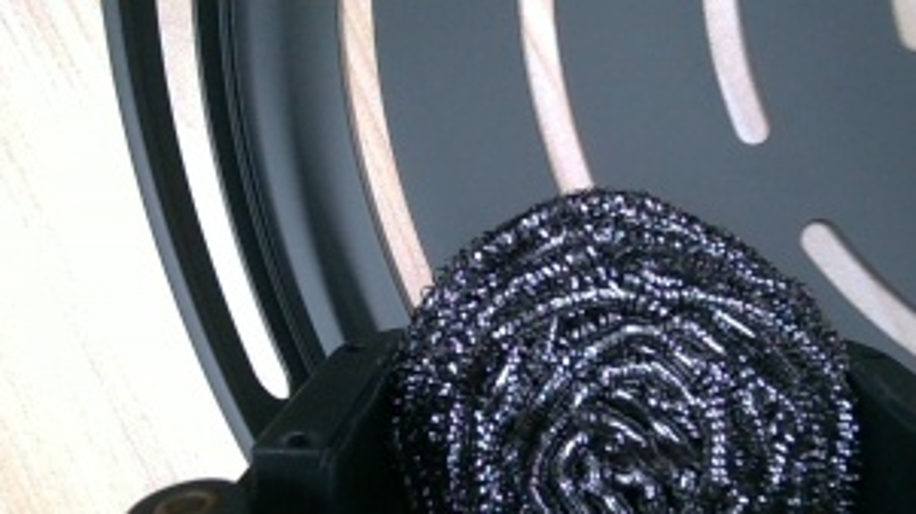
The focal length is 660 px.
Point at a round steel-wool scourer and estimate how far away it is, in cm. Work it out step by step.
Location: (625, 427)
Edge pixels: (397, 436), (853, 436)
Apparent span = 853 − 397 = 456 px
Actual span ≈ 5.4 cm
Depth = focal length × actual span / apparent span = 660 × 5.4 / 456 = 7.8 cm
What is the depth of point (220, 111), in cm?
14.7
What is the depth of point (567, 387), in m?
0.073
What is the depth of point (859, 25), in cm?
14.0
